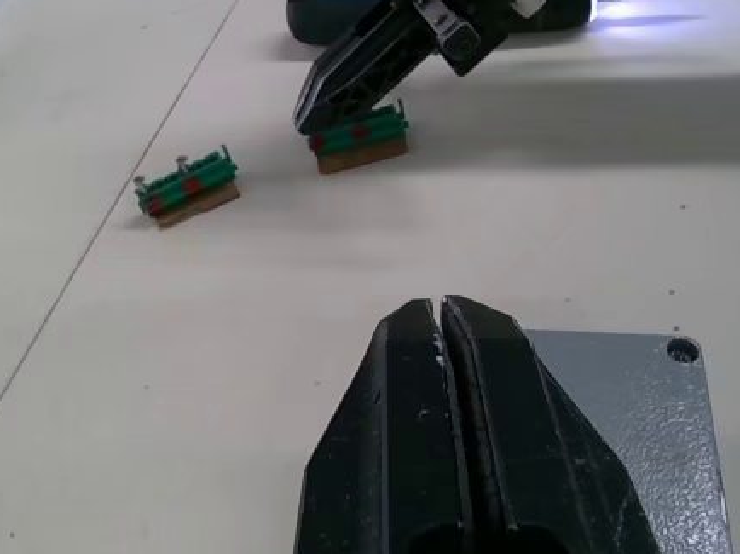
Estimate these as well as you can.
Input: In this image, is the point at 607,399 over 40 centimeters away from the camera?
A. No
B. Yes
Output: A
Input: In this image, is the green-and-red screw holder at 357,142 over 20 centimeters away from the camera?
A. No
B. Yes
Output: B
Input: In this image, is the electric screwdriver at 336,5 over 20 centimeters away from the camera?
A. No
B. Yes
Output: B
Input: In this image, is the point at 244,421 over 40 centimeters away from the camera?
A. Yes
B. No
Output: B
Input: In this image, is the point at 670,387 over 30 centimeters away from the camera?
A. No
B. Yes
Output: A
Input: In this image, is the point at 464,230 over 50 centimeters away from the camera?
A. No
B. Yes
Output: A
